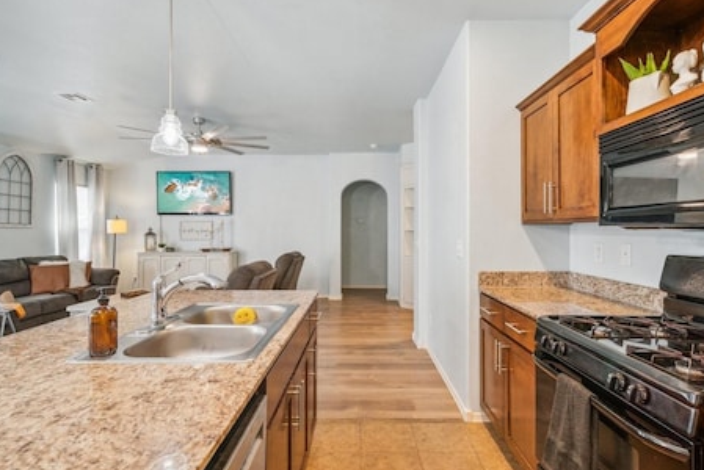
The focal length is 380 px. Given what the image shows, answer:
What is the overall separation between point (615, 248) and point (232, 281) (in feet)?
11.3

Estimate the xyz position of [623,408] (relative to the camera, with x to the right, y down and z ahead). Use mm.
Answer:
(795, 507, 1088)

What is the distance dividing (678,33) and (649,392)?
155 cm

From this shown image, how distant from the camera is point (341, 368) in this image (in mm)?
3513

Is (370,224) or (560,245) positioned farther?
(370,224)

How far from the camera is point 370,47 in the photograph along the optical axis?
116 inches

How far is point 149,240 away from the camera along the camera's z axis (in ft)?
23.5

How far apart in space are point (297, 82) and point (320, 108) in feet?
2.72

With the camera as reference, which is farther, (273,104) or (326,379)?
(273,104)

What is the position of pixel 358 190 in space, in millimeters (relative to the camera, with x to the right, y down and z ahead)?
(156, -960, 8316)

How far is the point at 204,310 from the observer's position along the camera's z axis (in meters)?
1.92

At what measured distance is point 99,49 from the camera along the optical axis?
3030mm

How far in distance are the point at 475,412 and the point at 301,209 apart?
17.4 ft

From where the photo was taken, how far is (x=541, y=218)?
2246mm

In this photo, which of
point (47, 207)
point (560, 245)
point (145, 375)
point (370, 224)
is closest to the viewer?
point (145, 375)

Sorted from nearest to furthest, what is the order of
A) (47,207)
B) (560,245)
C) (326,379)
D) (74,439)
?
(74,439) < (560,245) < (326,379) < (47,207)

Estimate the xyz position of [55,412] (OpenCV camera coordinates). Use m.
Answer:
(-0.64, 0.38, 0.85)

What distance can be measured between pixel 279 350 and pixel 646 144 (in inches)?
60.4

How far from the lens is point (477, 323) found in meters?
2.51

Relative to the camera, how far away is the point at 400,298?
20.7ft

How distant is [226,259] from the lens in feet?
22.3

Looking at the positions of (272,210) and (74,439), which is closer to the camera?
(74,439)

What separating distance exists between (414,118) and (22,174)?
231 inches
